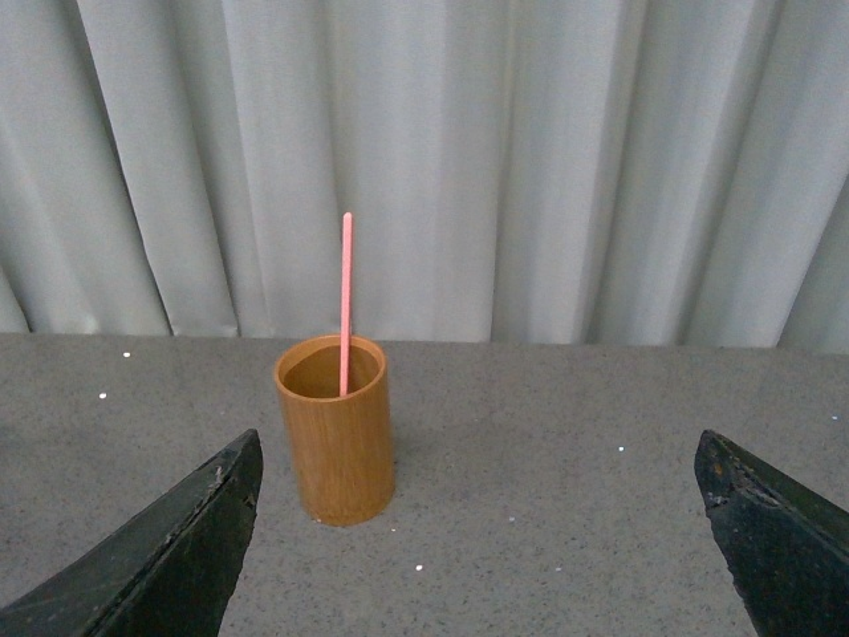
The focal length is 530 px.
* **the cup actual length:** 14.9 centimeters
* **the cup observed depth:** 36.7 centimeters
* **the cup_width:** 7.4 centimeters
